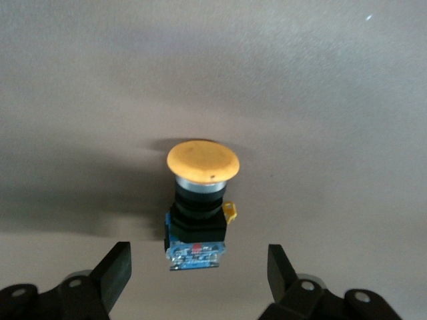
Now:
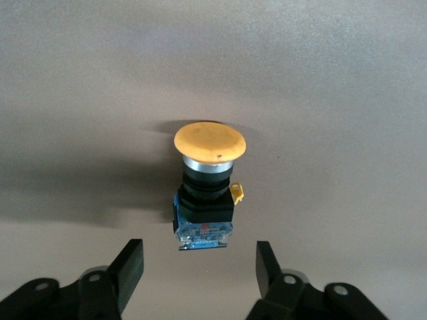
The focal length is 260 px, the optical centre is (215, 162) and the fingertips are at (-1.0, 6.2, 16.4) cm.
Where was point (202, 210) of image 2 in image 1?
[194, 230]
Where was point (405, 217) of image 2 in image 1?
[397, 235]
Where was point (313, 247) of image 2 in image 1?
[307, 264]
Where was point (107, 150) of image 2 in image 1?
[99, 167]
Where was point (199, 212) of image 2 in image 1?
[191, 232]
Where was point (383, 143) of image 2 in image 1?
[374, 163]
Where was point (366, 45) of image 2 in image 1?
[357, 68]
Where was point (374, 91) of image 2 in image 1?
[365, 113]
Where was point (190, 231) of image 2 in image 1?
[182, 251]
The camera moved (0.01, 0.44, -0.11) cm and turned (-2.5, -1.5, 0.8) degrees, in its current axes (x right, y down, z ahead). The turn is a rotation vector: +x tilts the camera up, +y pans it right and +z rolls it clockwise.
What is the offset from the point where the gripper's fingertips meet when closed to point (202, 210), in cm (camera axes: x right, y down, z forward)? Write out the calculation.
In image 1: (194, 230)
Lens distortion: small
Without the rotation = (194, 230) rotated by (2.5, 1.5, -0.8) degrees = (202, 218)
Disparity in y = 218 - 210 = 8 px, too small to triangulate
Estimated depth ~ 14.7 cm
Right of the camera = (x - centre x) * depth / focal length = (202 - 215) * 14.7 / 260 = -0.7 cm
Down from the camera = (y - centre y) * depth / focal length = (210 - 162) * 14.7 / 260 = 2.7 cm
Offset = (right, down, depth) - fingertips = (-0.7, 2.7, 14.7) - (-1.0, 6.2, 16.4) = (0.3, -3.5, -1.7) cm
Would the fingertips close on that exact spot? no
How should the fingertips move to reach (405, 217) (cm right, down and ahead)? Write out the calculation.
In image 1: (397, 235)
Lens distortion: small
Without the rotation = (397, 235) rotated by (2.5, 1.5, -0.8) degrees = (406, 222)
Disparity in y = 222 - 217 = 5 px, too small to triangulate
Estimated depth ~ 23.1 cm
Right of the camera ~ 17.1 cm
Down from the camera ~ 4.9 cm
Offset = (right, down, depth) - fingertips = (17.1, 4.9, 23.1) - (-1.0, 6.2, 16.4) = (18.1, -1.3, 6.7) cm
Would the fingertips close on that exact spot? no
